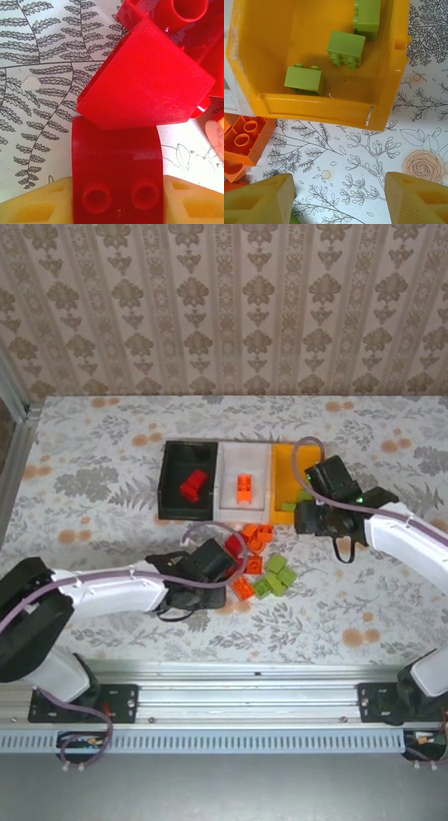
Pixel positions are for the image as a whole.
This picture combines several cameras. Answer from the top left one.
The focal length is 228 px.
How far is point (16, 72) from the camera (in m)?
0.088
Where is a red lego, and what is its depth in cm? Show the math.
Pixel: (117, 174)
Endpoints: (72, 179), (163, 179)
Apparent span = 163 - 72 = 91 px
Physical span ≈ 3.1 cm
Distance from the camera = focal length · physical span / apparent span = 228 · 3.1 / 91 = 7.8 cm
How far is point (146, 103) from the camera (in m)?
0.064
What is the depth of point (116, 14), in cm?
8.4
